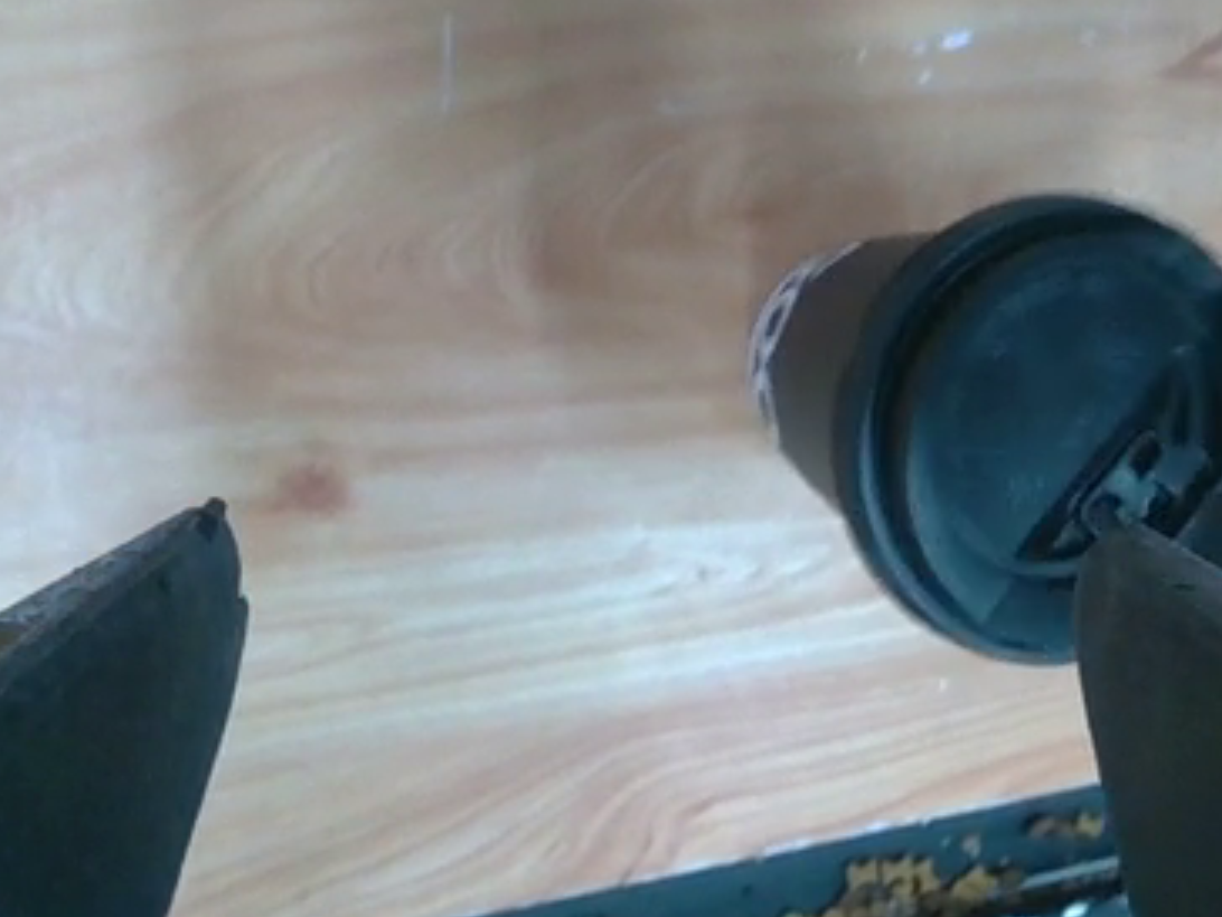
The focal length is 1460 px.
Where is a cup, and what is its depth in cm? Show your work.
Position in the image: (1015, 364)
Opposite edges: (852, 536), (1184, 236)
Apparent span = sqrt((1184 - 852)**2 + (536 - 236)**2) = 447 px
Physical span ~ 8.3 cm
Distance from the camera = focal length * physical span / apparent span = 1460 * 8.3 / 447 = 27.1 cm
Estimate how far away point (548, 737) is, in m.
0.37
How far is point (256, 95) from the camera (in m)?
0.33
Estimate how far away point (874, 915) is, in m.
0.42
